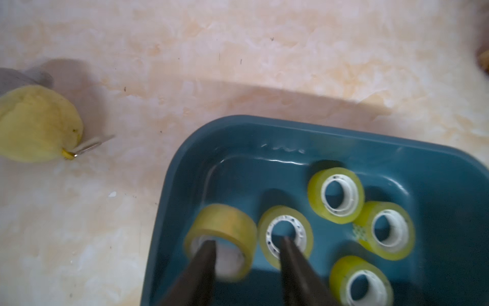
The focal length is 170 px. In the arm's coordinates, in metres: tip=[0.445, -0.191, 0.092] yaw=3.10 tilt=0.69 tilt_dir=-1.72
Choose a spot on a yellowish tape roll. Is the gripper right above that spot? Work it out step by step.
Yellowish tape roll: pixel (350, 268)
Spot straight below the gripper: (247, 248)
Offset right in the picture ~ 0.098 m
Offset up in the picture ~ -0.034 m
Picture right, in the arm's axes = (cos(yaw), sin(yaw)) = (cos(3.10), sin(3.10)) = (-0.999, 0.042)
Picture up, in the arm's axes = (-sin(yaw), cos(yaw)) = (-0.042, -0.999)
Move = offset right * picture right + offset up * picture up = 0.098 * (-0.999, 0.042) + (-0.034) * (-0.042, -0.999) = (-0.096, 0.038) m
New position = tip + move = (0.445, -0.191) + (-0.096, 0.038) = (0.349, -0.153) m
Length of the move = sqrt((-0.096)**2 + 0.038**2) = 0.103 m
Lined up (within 0.02 m)? 0.103 >= 0.02, so no
